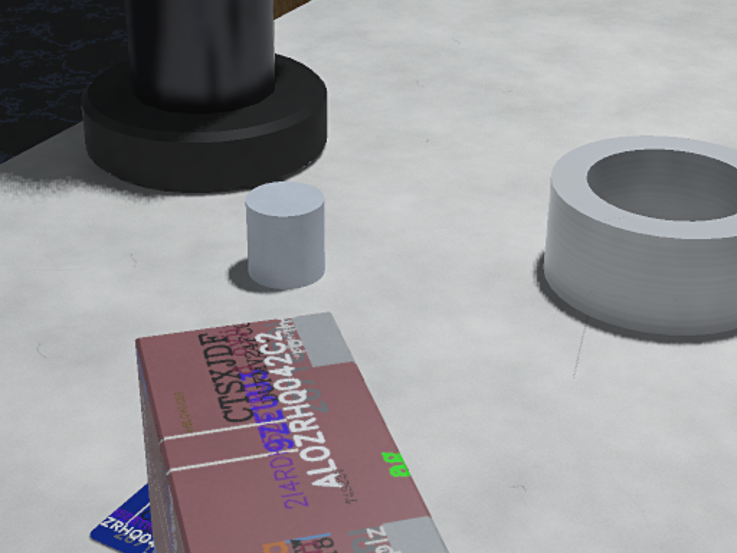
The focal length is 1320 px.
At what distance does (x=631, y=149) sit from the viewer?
0.641 metres

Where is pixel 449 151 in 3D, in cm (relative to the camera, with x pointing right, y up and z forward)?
(4.6, 7.1, 75.3)

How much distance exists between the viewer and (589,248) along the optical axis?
0.585 m

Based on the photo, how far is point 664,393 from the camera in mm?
546

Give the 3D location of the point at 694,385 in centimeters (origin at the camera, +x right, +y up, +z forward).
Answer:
(13.5, -4.5, 55.2)

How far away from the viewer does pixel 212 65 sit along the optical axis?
0.697 meters

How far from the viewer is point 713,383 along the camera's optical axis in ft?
1.815

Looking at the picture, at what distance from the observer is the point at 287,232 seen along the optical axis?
0.603 m

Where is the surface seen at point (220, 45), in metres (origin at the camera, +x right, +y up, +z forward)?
(-0.078, 0.121, 0.693)

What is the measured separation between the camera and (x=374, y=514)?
21.5 centimetres

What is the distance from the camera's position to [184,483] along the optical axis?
222 millimetres

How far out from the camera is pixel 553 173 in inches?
24.28

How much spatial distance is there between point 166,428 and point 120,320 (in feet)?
1.198
